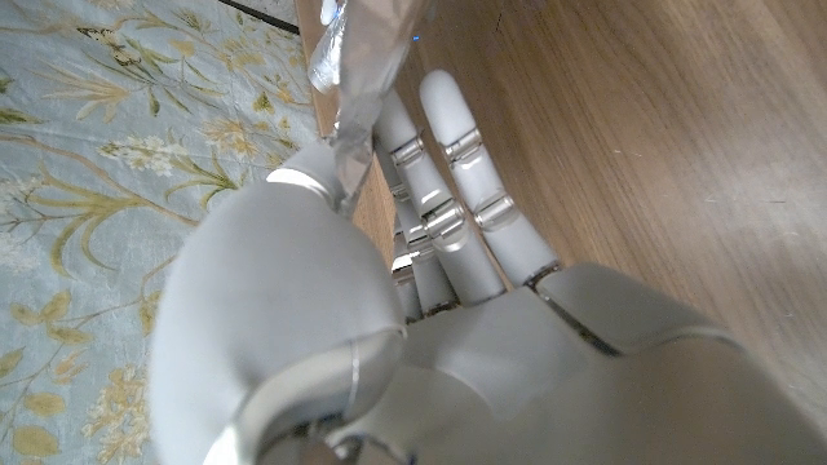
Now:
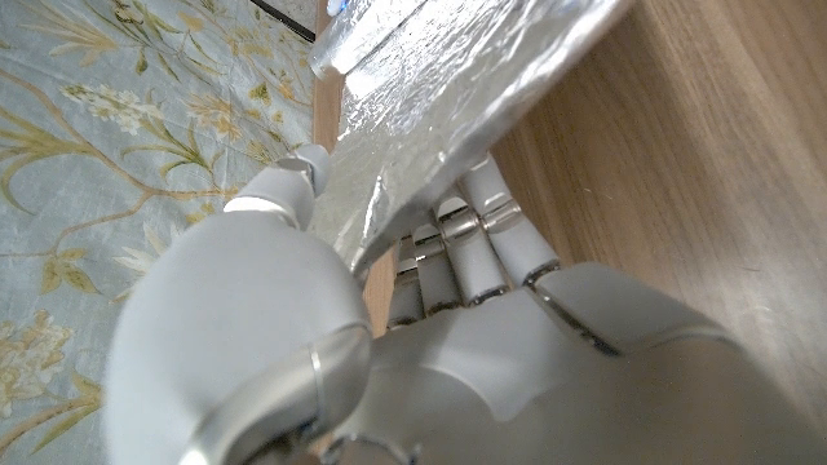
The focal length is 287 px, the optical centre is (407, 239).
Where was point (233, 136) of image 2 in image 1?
[251, 153]
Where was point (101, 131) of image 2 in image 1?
[142, 180]
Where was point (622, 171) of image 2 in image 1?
[648, 128]
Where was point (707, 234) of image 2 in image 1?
[735, 176]
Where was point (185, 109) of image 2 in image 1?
[203, 138]
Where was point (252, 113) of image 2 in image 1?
[261, 125]
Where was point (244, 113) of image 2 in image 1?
[254, 127]
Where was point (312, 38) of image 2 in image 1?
[294, 30]
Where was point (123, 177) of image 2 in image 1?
[174, 219]
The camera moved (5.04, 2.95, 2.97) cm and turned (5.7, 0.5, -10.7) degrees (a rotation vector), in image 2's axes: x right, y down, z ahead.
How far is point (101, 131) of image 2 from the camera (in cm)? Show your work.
Same point in image 1: (142, 180)
Lens distortion: small, but non-square pixels can throw off triangulation
Depth by eye ≈ 39.9 cm
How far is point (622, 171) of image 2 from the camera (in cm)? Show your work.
Same point in image 1: (648, 128)
Lens distortion: small, but non-square pixels can throw off triangulation
Depth by eye ≈ 24.8 cm
